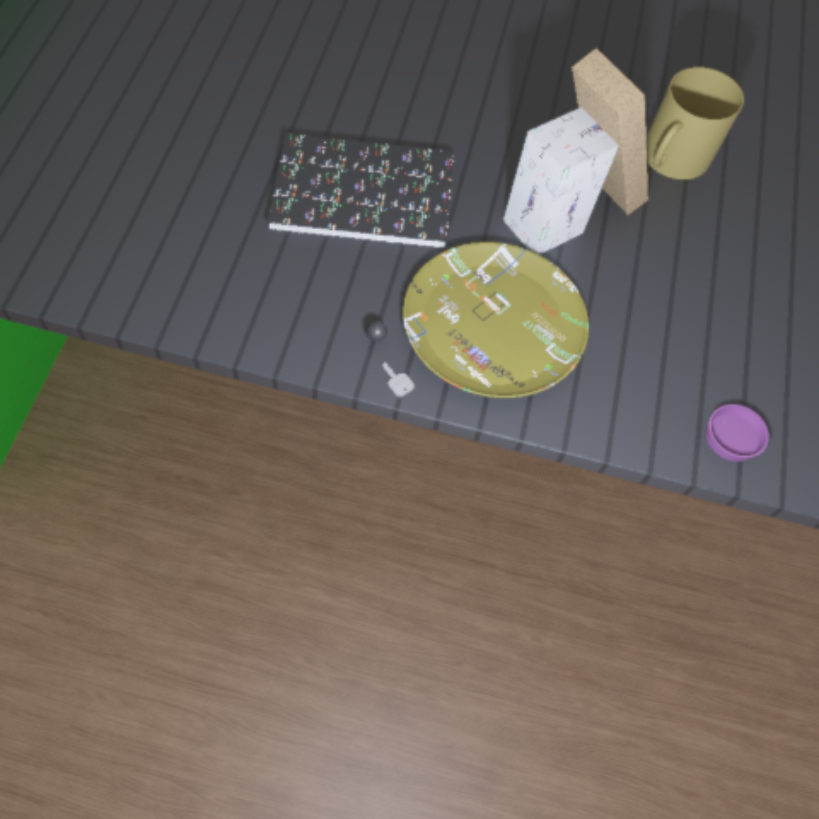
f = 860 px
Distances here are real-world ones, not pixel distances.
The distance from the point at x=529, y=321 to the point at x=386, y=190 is 27.4 centimeters.
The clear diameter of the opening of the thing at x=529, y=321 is 22.8 centimeters.
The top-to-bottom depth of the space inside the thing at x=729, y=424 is 1.6 centimeters.
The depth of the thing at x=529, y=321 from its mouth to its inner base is 1.5 centimeters.
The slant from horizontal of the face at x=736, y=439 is 0 deg.
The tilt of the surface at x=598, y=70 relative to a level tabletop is 25 deg.
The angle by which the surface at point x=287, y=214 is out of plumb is 90 deg.
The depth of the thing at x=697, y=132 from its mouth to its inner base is 10.8 centimeters.
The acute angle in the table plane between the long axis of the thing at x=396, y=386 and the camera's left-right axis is 54 deg.
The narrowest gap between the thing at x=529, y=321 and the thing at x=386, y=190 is 1.7 centimeters.
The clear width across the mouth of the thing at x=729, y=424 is 6.6 centimeters.
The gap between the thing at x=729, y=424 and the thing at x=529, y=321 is 16.8 centimeters.
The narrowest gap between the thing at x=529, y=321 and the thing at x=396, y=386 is 2.7 centimeters.
